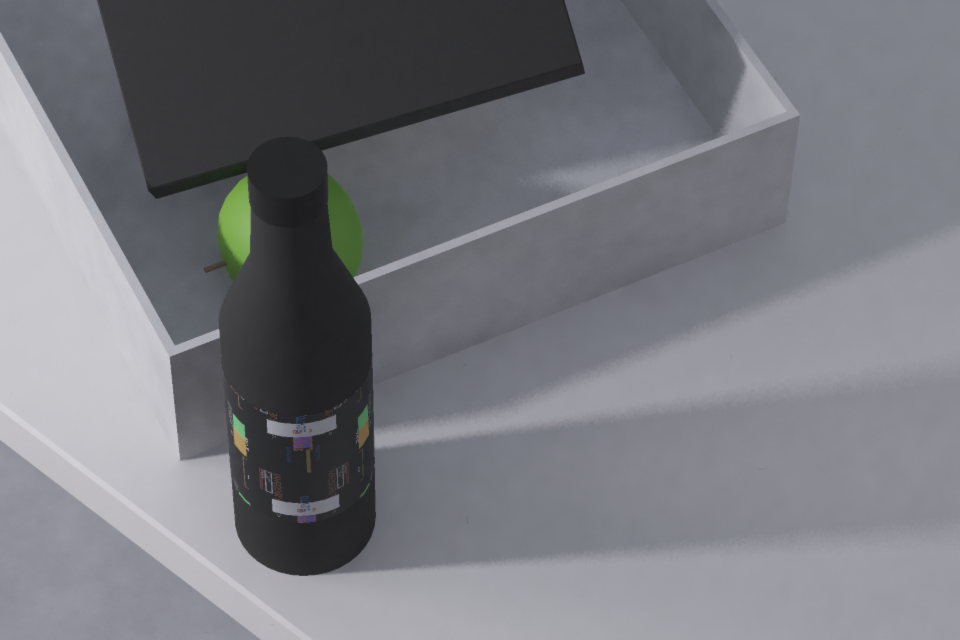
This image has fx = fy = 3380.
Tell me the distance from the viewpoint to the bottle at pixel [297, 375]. around 1.31 m
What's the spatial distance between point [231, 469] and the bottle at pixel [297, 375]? around 0.10 m
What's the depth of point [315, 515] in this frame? around 1.39 m
